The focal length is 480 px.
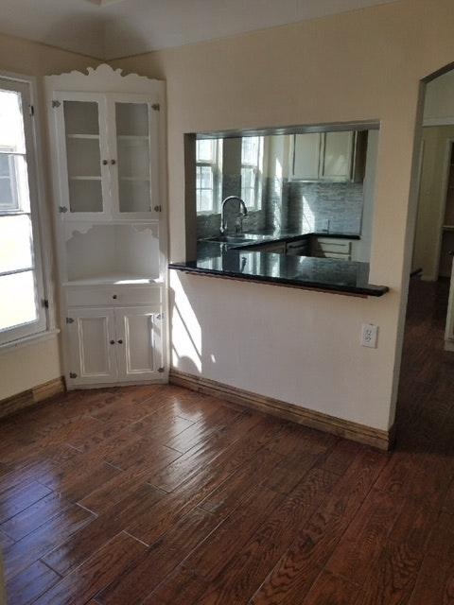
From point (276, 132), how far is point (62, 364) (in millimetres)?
2130

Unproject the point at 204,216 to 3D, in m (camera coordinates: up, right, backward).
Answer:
(0.94, -0.24, -5.28)

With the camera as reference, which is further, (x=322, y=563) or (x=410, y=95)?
(x=410, y=95)

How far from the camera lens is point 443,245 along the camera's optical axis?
7.44 m

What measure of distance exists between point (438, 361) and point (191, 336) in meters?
2.14

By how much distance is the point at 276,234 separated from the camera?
5742mm

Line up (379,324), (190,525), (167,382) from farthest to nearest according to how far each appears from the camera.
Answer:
(167,382) → (379,324) → (190,525)

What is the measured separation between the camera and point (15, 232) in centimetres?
302

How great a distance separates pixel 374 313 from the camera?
8.61 feet

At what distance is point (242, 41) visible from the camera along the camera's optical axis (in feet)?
9.12

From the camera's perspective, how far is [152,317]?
11.4ft

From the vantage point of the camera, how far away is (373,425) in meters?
2.75

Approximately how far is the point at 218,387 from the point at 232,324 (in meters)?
0.48

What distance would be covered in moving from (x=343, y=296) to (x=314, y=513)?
1.14 m

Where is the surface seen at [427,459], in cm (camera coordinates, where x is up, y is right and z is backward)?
(-86, 109, -264)

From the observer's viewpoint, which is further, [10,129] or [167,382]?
[167,382]

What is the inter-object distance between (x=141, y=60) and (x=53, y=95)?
64 centimetres

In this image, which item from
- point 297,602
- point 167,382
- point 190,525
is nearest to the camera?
point 297,602

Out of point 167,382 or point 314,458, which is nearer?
point 314,458

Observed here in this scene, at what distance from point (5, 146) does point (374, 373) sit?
252 cm

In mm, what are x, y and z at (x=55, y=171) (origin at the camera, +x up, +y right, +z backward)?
(839, -1100, -3098)

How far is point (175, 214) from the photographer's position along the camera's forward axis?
130 inches

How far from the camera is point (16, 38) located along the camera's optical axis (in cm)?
282
